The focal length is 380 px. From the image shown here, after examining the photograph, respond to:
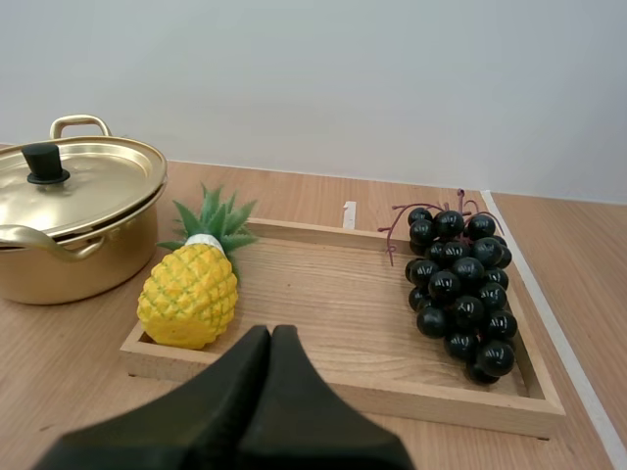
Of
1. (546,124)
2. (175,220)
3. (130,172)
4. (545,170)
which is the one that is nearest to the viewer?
(130,172)

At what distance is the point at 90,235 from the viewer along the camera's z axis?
0.820 feet

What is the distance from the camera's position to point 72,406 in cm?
22.4

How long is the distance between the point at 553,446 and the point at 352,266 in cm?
18.1

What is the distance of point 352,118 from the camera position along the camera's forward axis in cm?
43.8

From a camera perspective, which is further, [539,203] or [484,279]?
[539,203]

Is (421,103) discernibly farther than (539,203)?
No

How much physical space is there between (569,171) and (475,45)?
0.192 metres

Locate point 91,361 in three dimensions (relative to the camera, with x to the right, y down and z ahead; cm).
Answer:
(-14.9, 8.2, 25.0)

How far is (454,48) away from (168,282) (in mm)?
354

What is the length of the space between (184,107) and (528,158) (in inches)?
16.19

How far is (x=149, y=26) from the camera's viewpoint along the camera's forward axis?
0.405 meters

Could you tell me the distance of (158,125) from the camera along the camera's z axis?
1.550 ft

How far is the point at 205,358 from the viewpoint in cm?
22.8

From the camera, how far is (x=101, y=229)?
255mm

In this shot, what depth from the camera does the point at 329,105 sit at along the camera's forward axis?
43.2 cm

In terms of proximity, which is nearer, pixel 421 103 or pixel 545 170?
pixel 421 103

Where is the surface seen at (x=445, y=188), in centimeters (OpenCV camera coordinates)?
(16.1, -6.3, 47.2)

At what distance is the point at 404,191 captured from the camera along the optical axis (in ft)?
1.511

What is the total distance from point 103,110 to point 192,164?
0.125m

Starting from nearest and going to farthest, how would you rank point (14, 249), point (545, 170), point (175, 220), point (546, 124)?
point (14, 249) → point (175, 220) → point (546, 124) → point (545, 170)

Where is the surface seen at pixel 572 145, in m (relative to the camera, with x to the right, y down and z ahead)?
(0.290, -0.106, 0.425)

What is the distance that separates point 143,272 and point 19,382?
0.113m
